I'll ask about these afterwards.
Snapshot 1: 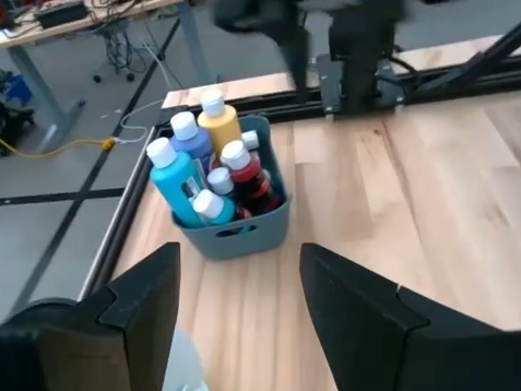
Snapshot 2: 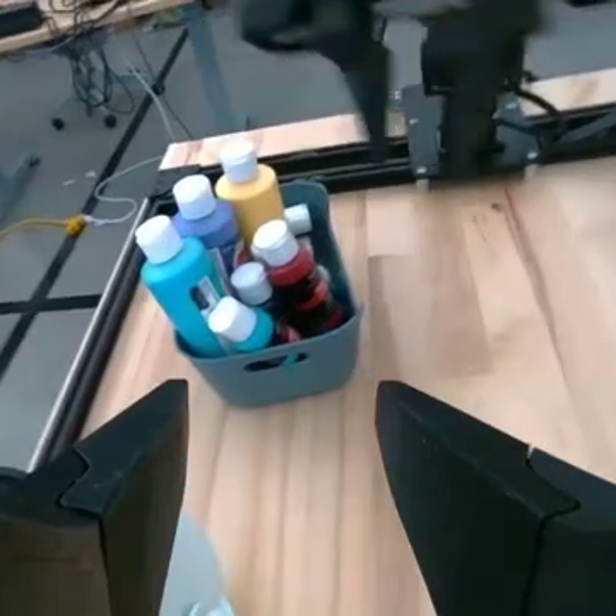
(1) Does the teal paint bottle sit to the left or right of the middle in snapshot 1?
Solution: Left.
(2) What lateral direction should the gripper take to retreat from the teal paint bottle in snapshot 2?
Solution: Right.
